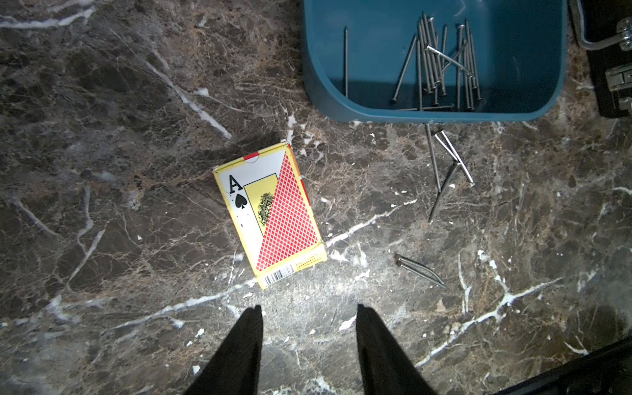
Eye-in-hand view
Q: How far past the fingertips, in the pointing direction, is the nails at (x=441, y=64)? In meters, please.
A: 0.212 meters ahead.
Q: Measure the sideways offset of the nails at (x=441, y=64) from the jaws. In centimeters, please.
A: 14.3 centimeters right, more or less.
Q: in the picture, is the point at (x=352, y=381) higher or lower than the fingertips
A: In the picture, the point at (x=352, y=381) appears lower than the fingertips.
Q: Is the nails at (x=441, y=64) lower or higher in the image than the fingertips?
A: In the image, the nails at (x=441, y=64) appears higher than the fingertips.
